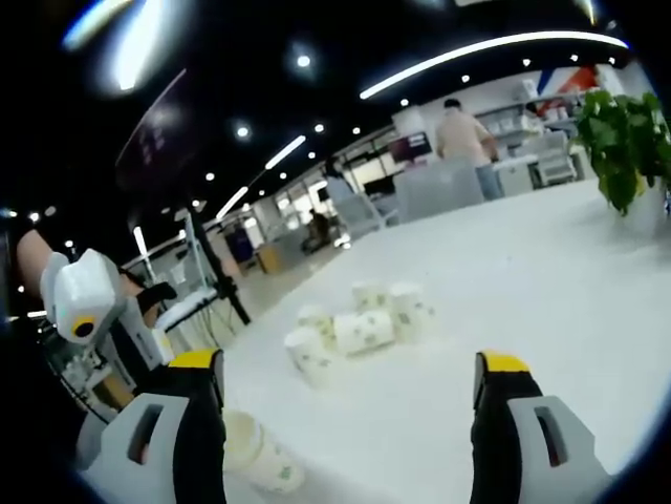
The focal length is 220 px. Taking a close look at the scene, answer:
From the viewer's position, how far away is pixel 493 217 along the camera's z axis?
63.9 centimetres

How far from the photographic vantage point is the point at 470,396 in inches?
6.83

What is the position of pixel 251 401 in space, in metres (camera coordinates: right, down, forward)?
(-0.161, 0.244, 0.290)

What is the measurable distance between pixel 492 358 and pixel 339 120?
507.2 cm

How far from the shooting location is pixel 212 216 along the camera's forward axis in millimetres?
4992

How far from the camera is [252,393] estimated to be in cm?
31.2

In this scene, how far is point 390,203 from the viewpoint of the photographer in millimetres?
4407

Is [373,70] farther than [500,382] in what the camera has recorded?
Yes

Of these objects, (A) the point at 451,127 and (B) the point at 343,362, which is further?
(A) the point at 451,127

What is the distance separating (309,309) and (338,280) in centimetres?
34.0

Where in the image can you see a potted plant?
(630, 131)

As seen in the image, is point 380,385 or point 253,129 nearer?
point 380,385

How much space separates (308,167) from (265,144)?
1.789 metres

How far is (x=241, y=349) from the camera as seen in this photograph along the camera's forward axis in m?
0.494

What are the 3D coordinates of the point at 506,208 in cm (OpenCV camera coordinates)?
(58.9, -17.6, 65.6)

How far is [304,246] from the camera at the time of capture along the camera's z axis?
18.096ft

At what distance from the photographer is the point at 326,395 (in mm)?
265

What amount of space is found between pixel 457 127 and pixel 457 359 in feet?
7.851
